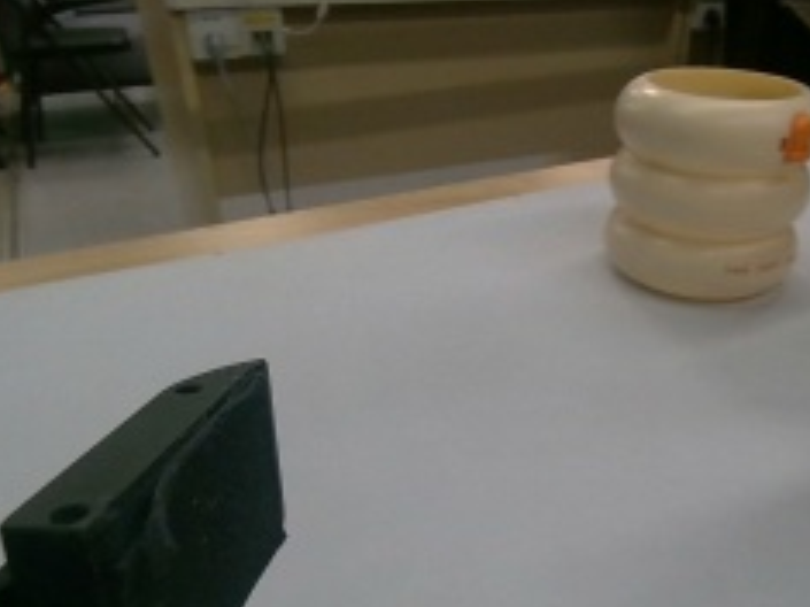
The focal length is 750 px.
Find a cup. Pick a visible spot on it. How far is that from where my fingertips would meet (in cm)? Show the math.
Where the fingertips would meet: at (583, 436), depth: about 11.4 cm
Cup: at (718, 181), depth: about 35.2 cm
Ahead = object depth - fingertip depth = 35.2 - 11.4 = 23.8 cm
Right of the fingertips: about 8.4 cm
Down from the fingertips: about -10.4 cm
Total distance = sqrt(ahead^2 + right^2 + down^2) = sqrt(23.8^2 + 8.4^2 + (-10.4)^2) = 27.3 cm
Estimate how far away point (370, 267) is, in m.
0.420
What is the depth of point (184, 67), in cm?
139.8
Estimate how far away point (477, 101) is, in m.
1.704
